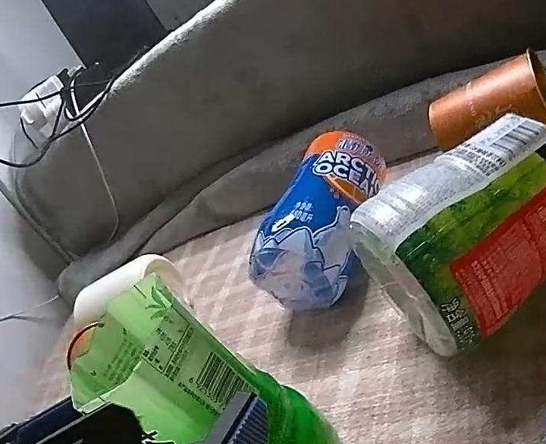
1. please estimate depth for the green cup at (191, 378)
~154 mm.
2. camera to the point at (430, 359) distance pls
~214 mm.
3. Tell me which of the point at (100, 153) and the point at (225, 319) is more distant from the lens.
The point at (100, 153).
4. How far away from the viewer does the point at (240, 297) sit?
~377 mm.
